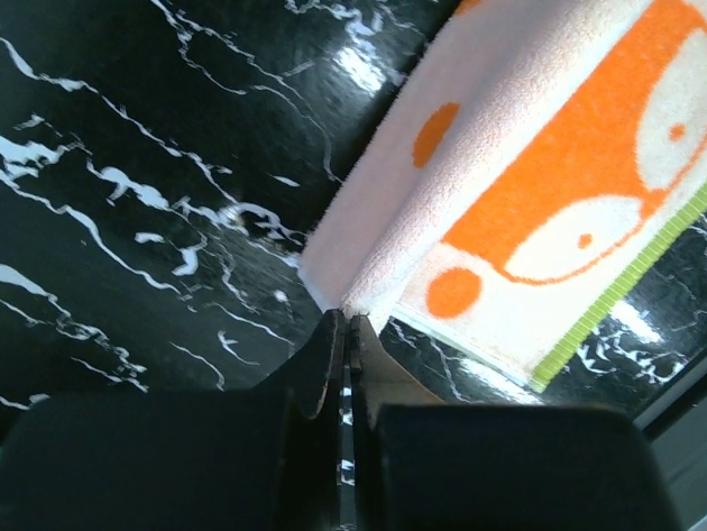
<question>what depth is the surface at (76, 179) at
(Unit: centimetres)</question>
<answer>18.7cm</answer>
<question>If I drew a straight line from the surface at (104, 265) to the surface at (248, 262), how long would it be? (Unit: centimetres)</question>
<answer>6.6cm</answer>
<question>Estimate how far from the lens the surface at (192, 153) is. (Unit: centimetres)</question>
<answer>19.1cm</answer>
